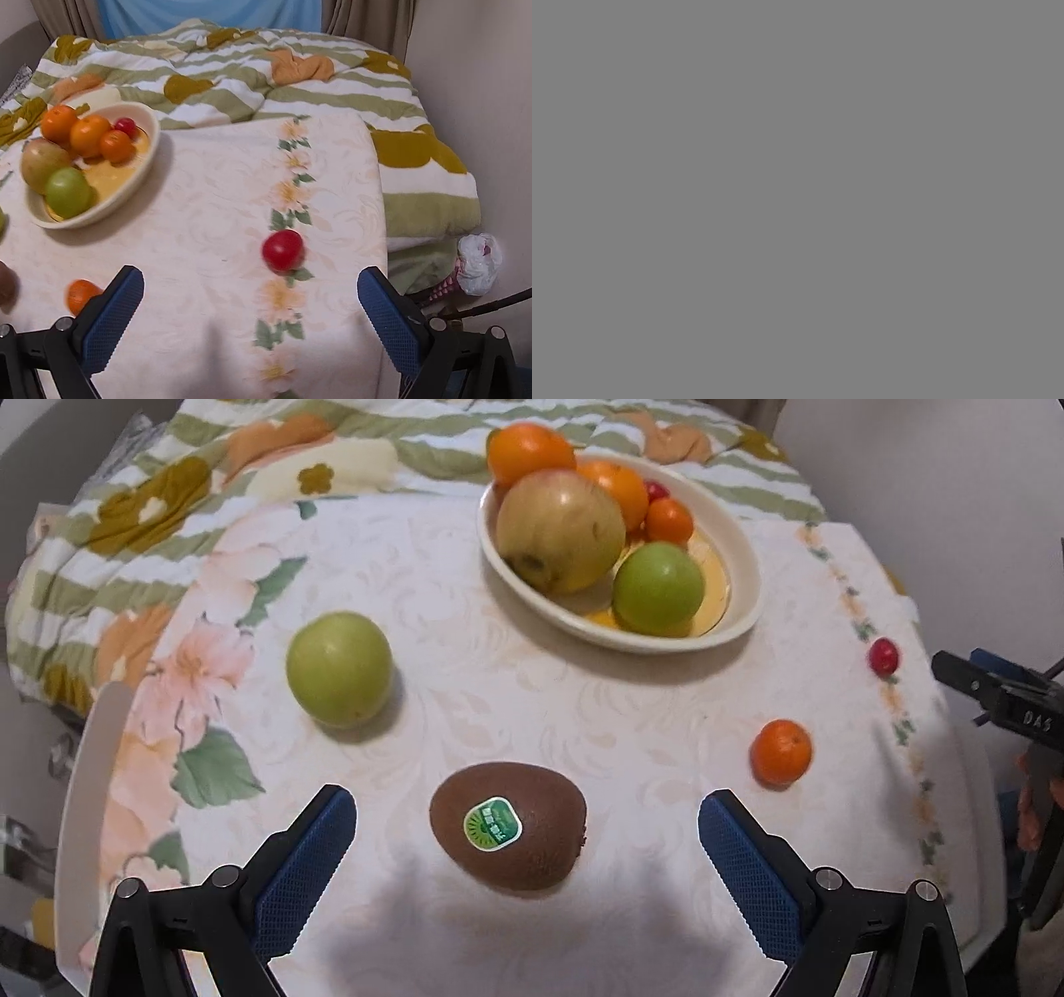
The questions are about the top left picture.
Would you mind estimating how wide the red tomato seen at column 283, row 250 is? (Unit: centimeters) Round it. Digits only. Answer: 3
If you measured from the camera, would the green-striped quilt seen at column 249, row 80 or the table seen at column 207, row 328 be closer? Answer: table
